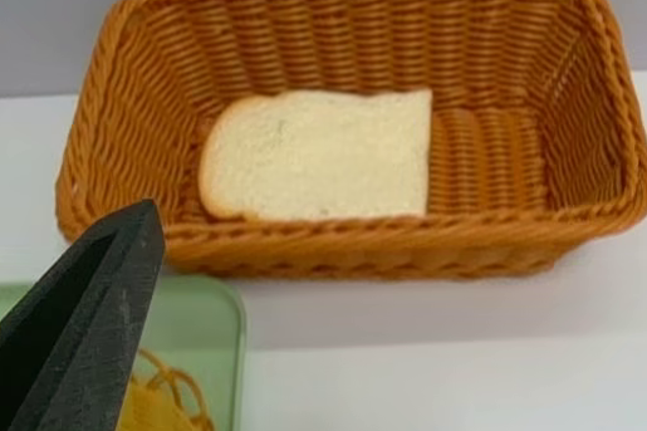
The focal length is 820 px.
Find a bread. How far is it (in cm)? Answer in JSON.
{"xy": [312, 152], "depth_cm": 47.8}
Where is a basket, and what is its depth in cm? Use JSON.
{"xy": [496, 39], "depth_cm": 50.6}
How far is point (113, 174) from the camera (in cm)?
43.7
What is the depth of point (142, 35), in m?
0.487
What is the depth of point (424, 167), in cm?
47.1
